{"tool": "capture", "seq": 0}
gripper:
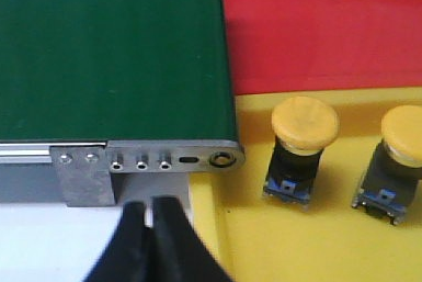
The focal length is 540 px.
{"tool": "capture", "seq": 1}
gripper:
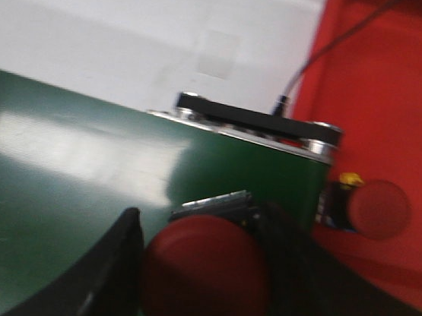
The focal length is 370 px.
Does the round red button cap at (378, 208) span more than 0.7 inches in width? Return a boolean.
true
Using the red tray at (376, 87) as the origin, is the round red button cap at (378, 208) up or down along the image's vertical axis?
down
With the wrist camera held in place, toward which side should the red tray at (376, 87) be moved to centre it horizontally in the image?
left
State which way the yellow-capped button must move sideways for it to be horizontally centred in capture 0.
left
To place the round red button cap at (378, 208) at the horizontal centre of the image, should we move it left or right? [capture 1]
left
